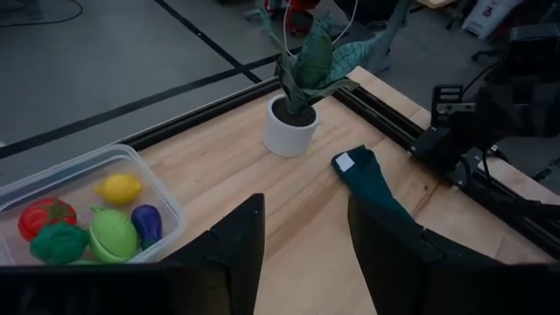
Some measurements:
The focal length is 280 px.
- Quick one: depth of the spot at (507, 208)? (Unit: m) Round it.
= 0.5
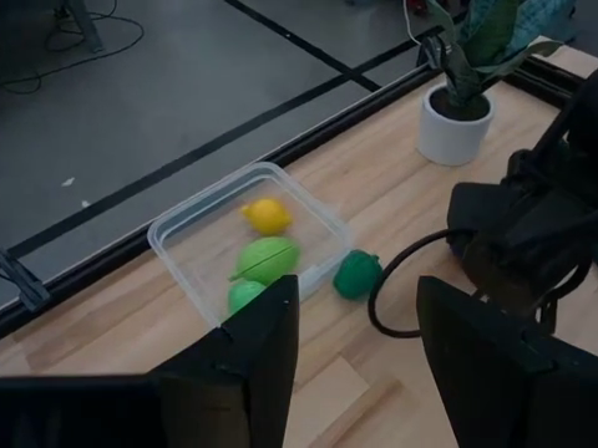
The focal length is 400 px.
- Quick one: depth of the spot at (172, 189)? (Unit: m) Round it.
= 1.8
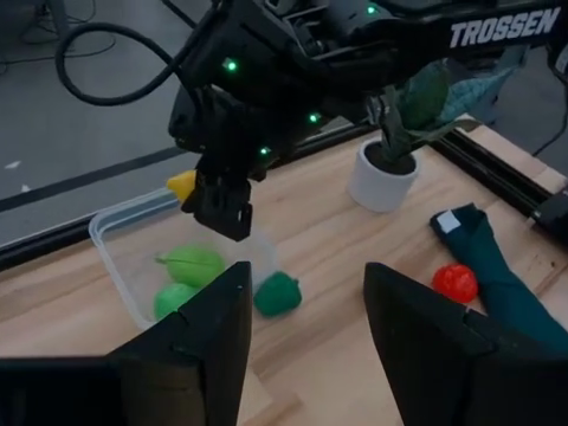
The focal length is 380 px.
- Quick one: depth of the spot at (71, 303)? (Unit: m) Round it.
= 0.4
